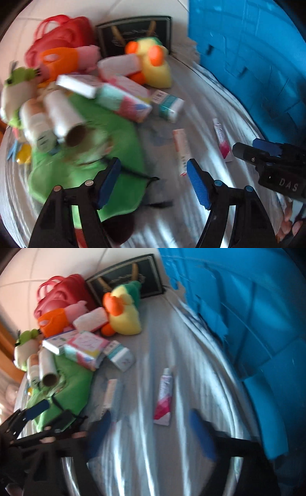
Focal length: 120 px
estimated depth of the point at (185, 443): 5.4 in.
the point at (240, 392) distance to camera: 5.6 in.
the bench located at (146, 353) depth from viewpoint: 9.4 in.
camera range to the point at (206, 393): 6.5 in.
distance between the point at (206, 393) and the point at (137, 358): 5.7 in.
